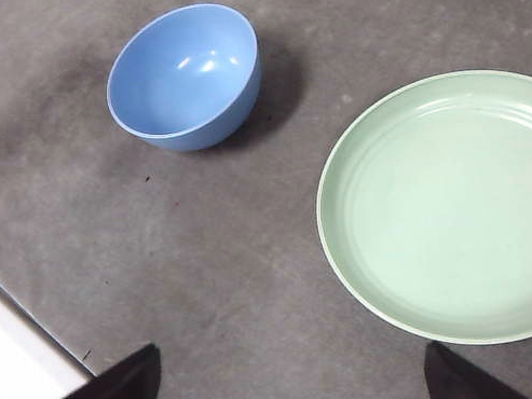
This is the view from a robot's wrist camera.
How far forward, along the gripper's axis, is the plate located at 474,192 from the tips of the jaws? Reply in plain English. The approach depth from the fingertips to the plate located at 474,192 is about 22.7 centimetres.
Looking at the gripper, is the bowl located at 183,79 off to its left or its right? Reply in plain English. With the gripper as reference, the bowl located at 183,79 sits to the left.
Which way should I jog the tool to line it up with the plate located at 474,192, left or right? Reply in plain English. For alignment with the plate located at 474,192, the direction of travel is right.
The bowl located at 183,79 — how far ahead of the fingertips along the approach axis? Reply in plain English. In the pointing direction, the distance still to close between the jaws and the bowl located at 183,79 is 37.1 centimetres.
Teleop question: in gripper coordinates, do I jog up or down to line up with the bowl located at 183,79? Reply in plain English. To aim directly at the bowl located at 183,79, the end effector must shift, in its own frame, up.
